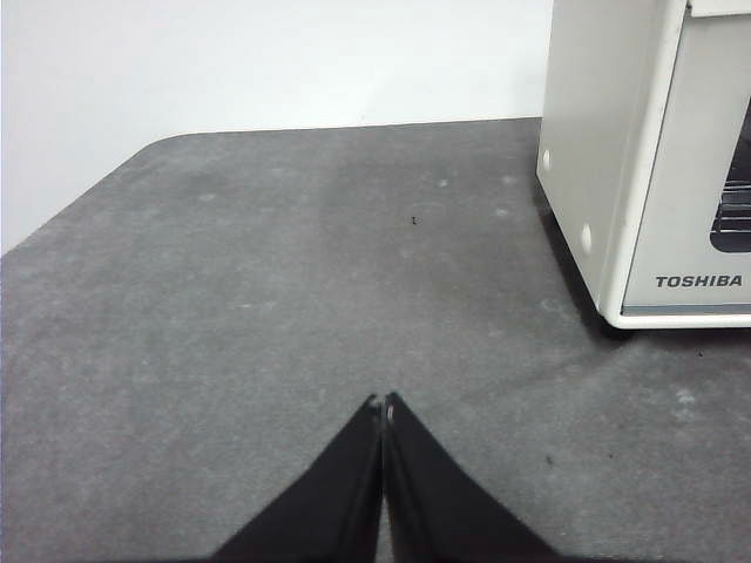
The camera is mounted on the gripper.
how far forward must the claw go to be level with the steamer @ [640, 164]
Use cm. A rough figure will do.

14 cm.

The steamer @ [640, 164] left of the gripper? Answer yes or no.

No.

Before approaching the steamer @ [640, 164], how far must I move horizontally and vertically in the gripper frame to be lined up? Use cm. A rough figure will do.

Right: 12 cm, up: 4 cm.

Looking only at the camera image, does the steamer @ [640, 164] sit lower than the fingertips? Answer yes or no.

No.

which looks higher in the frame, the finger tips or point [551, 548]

The finger tips.

